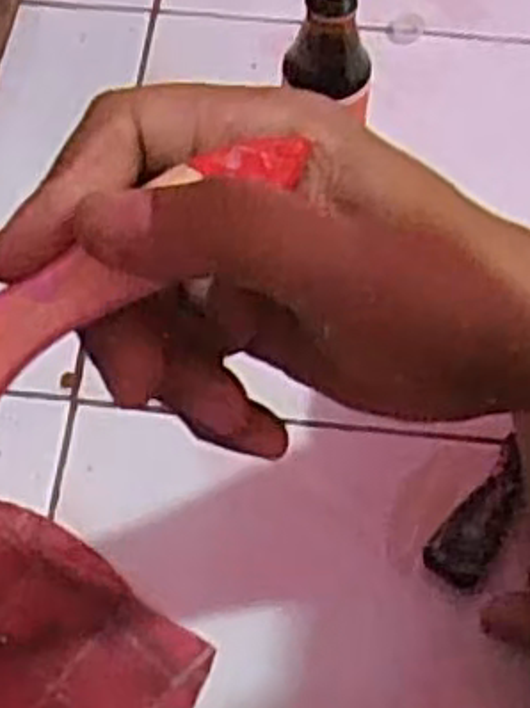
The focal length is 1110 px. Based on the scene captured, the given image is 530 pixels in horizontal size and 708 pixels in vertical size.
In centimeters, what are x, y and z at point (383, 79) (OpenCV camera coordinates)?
(8.1, -18.9, 76.2)

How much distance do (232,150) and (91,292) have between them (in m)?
0.044

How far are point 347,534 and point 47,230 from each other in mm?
389

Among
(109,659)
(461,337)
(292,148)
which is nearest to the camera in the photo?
(292,148)

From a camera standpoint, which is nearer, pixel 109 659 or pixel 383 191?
pixel 383 191

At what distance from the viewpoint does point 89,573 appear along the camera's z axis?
1.851 feet

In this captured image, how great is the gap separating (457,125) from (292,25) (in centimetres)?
13.4

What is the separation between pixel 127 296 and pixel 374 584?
1.235 ft

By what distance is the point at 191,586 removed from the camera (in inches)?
22.65

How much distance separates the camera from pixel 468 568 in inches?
22.37

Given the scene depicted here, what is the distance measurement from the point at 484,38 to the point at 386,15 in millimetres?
73

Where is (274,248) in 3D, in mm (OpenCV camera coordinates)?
(2, -23, 244)

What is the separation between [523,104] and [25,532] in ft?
1.464

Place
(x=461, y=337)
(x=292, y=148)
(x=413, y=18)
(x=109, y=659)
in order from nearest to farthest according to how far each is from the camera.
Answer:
(x=292, y=148) < (x=461, y=337) < (x=109, y=659) < (x=413, y=18)

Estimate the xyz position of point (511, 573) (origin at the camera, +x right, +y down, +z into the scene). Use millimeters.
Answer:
(123, 110, 558)

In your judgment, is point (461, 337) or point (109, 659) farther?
point (109, 659)

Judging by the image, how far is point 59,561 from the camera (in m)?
0.563

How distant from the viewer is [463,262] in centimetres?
26.1

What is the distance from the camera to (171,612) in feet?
1.857

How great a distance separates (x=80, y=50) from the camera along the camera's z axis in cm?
77.3

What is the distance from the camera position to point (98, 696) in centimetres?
53.8

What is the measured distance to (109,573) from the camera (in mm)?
568

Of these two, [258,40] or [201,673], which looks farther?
[258,40]
